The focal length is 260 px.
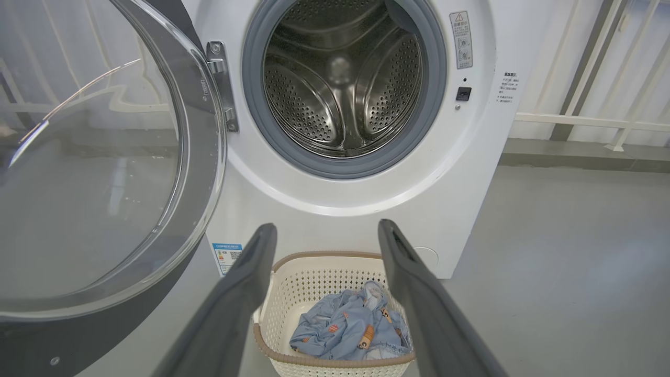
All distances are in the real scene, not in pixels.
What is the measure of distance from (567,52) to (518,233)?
0.97m

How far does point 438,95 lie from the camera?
420 millimetres

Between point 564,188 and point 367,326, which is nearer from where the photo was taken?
point 367,326

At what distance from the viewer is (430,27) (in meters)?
0.37

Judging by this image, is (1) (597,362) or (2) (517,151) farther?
(2) (517,151)

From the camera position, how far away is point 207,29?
364 millimetres

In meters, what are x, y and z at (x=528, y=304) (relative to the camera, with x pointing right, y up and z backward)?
(0.455, -0.281, -0.590)

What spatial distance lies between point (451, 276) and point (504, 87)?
1.448 feet

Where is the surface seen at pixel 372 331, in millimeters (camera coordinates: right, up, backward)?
(68, -256, -449)

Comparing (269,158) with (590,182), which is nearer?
(269,158)

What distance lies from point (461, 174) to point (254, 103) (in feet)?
1.27

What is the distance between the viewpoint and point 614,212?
3.040 ft

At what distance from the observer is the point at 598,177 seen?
3.851 ft

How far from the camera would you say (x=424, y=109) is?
43.2cm

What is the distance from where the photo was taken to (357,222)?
53.1cm

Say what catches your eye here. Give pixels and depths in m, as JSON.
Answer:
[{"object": "white washing machine", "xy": [471, 172], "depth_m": 0.474}, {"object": "cream basket", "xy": [292, 292], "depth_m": 0.556}]

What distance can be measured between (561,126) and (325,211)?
62.12 inches

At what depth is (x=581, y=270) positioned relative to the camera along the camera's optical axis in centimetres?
68.1
